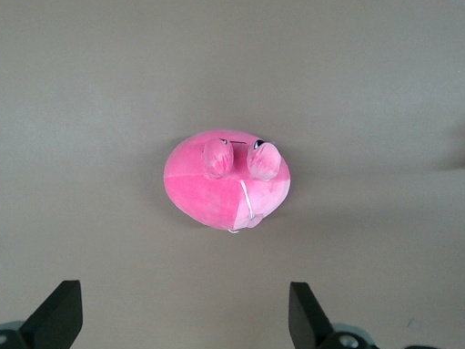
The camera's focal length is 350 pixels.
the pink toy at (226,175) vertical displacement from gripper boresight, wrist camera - Up 3.0 cm
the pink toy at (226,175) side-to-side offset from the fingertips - Right 3.3 cm
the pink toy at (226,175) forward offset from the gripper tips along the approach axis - 29.0 cm
